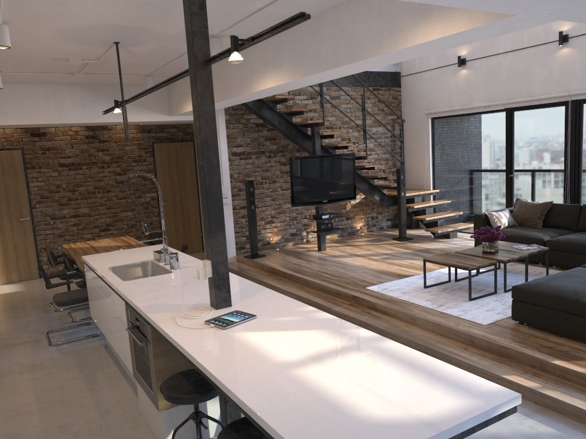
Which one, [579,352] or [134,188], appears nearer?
[579,352]

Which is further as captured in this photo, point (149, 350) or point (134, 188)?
point (134, 188)

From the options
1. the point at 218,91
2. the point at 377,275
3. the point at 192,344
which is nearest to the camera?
the point at 192,344

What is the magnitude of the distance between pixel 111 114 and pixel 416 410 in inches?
253

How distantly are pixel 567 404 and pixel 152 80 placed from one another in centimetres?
555

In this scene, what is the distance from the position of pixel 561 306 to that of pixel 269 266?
4.05 m

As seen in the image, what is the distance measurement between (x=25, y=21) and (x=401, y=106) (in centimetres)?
726

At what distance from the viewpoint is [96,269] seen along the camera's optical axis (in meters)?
4.37

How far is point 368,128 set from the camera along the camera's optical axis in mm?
8112

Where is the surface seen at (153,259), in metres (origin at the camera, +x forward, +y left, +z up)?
(4.64, 1.27, -0.30)

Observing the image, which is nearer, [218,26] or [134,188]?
[218,26]

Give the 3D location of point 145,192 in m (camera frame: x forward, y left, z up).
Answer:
(9.09, 2.64, 0.63)

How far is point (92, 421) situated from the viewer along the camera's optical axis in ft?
11.8

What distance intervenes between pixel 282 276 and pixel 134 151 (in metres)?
3.86

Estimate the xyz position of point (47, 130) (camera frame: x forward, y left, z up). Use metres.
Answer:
(8.19, 3.96, 1.56)

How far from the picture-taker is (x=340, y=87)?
7725 millimetres

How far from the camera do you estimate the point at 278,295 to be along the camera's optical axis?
3223mm

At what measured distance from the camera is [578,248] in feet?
19.2

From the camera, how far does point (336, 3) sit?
12.3 feet

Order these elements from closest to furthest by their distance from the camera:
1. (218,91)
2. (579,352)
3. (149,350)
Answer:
(149,350), (579,352), (218,91)

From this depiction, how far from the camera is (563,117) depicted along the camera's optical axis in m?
7.12

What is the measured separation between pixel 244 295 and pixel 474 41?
2.18 meters

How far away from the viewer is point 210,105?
2.87 metres
